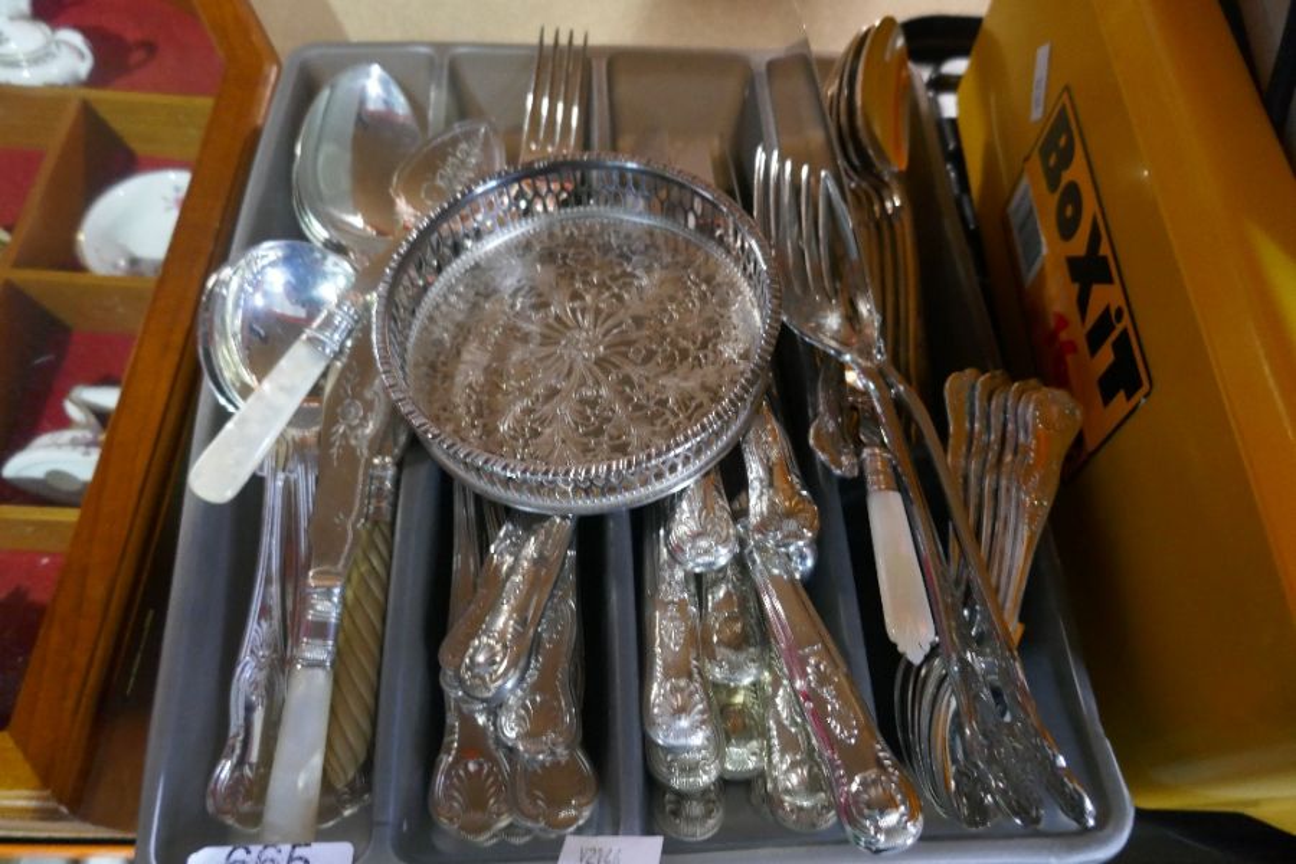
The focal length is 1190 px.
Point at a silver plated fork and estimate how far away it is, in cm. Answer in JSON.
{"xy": [949, 586], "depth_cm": 32.4}
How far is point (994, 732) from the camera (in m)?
0.307
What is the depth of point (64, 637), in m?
0.354
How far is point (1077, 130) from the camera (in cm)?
37.4
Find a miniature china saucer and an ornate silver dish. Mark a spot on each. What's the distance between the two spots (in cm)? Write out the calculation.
Miniature china saucer: pixel (131, 223), depth ≈ 46.1 cm
Ornate silver dish: pixel (579, 333), depth ≈ 38.0 cm
Gap in the image plane ≈ 18.5 cm
Depth gap = 46.1 − 38.0 = 8.1 cm
Straight-line distance = √(gap in the image plane² + depth gap²) = √(18.5² + 8.1²) = 20.2 cm
